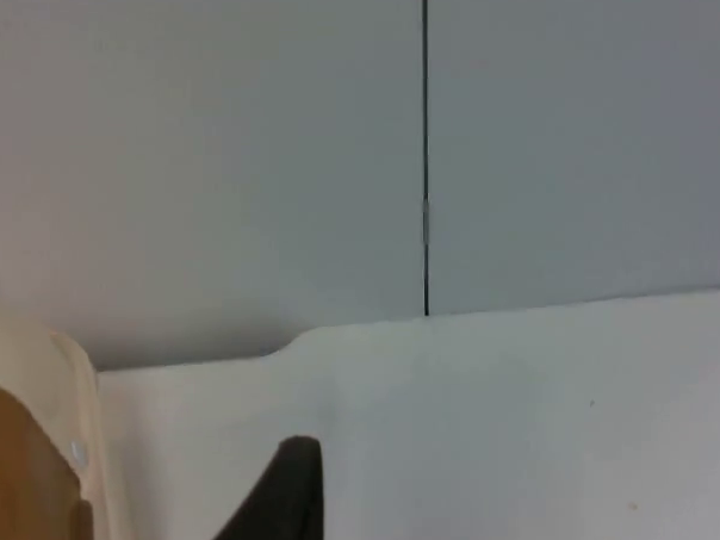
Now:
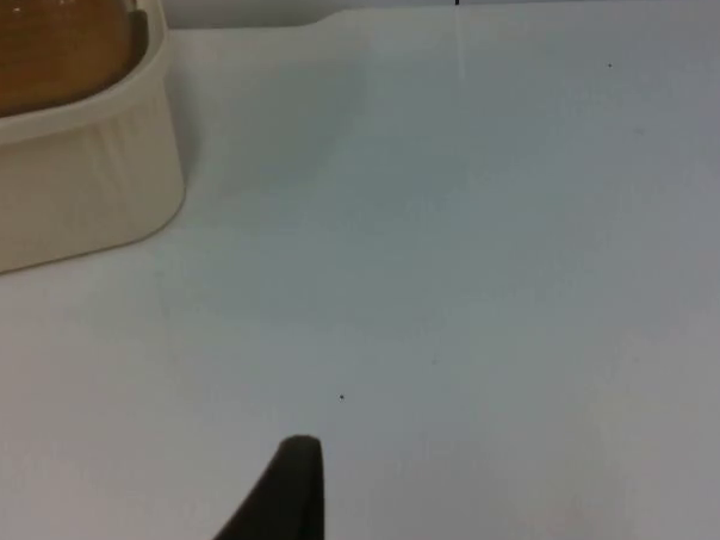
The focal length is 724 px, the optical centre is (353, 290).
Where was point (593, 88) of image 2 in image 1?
[578, 435]
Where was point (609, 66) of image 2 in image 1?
[592, 399]
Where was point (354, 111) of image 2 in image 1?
[329, 481]
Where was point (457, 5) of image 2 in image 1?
[427, 315]
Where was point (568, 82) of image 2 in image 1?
[551, 427]
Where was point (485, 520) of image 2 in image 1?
out of view
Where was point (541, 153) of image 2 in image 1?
[532, 538]
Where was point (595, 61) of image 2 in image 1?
[577, 393]
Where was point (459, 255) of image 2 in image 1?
out of view
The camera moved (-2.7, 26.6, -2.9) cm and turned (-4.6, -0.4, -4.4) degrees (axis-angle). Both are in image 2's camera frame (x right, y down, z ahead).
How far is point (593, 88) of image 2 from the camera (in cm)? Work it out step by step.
In image 1: (578, 435)
Lens distortion: small
With the camera's turn undone = (578, 435) rotated by (4.6, 0.4, 4.4) degrees = (571, 392)
Shift in y = 392 - 88 = 304 px
Pixels from centre = 392 - 290 = 102 px
Depth = (focal length · move down - pixels from centre · move ahead) / shift = (724 · 26.6 - 102 · (-2.9)) / 304 = (19258.4 - (-295.8)) / 304 = 19554.2 / 304 = 64.3 cm
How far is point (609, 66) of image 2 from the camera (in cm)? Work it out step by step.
In image 1: (592, 399)
Lens distortion: small
With the camera's turn undone = (592, 399) rotated by (4.6, 0.4, 4.4) degrees = (588, 358)
Shift in y = 358 - 66 = 292 px
Pixels from centre = 358 - 290 = 68 px
Depth = (focal length · move down - pixels from centre · move ahead) / shift = (724 · 26.6 - 68 · (-2.9)) / 292 = (19258.4 - (-197.2)) / 292 = 19455.6 / 292 = 66.6 cm
